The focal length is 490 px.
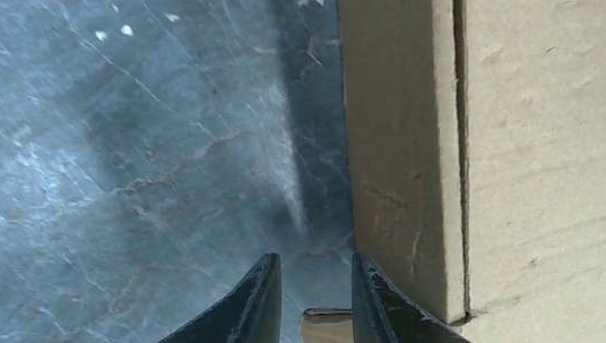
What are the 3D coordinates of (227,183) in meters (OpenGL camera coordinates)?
(-0.025, -0.004, -0.165)

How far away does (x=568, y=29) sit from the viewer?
0.401 ft

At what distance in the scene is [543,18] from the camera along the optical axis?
119mm

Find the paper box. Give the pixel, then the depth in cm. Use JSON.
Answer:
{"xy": [569, 121], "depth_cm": 12.8}

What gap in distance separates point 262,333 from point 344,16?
0.103 metres

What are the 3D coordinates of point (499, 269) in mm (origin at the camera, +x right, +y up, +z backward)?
(53, -27, -129)

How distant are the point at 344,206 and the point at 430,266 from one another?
2.26 inches

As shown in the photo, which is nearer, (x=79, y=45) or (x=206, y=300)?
(x=79, y=45)

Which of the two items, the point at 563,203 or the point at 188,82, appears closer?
the point at 563,203

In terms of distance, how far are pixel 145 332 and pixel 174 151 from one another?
6.3 centimetres

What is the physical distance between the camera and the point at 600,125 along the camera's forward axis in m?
0.132

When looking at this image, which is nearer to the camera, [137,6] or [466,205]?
[466,205]

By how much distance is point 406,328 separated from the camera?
0.085 meters

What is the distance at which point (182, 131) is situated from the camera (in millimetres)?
157

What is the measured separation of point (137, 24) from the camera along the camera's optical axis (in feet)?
0.481

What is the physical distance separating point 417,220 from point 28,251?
4.56 inches

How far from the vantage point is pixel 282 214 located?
17.4 cm

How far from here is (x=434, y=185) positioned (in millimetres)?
121
